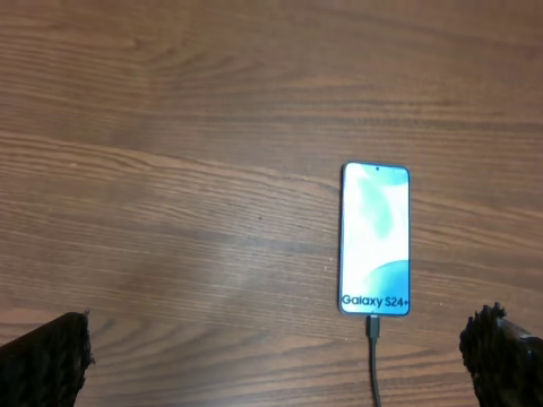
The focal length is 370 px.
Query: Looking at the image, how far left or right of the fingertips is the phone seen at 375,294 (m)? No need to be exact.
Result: 0.11 metres to the right
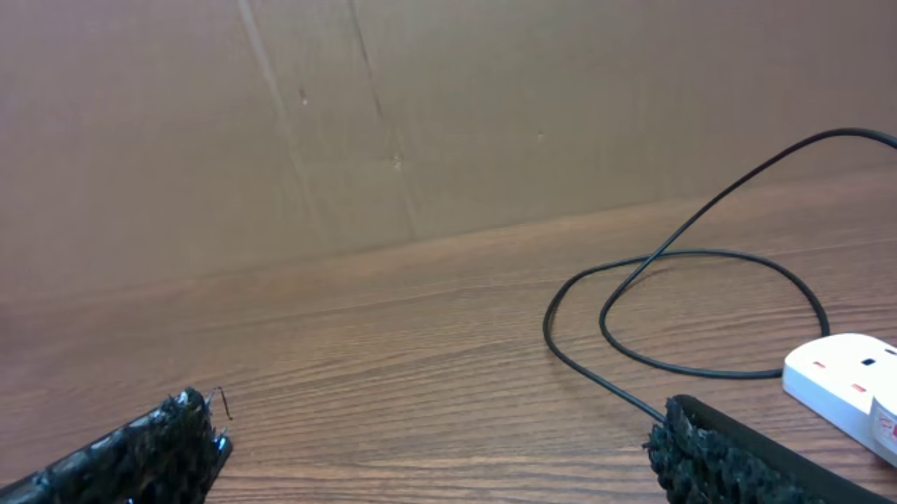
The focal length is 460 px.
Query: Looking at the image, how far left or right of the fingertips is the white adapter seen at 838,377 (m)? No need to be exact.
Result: 0.24 metres to the right
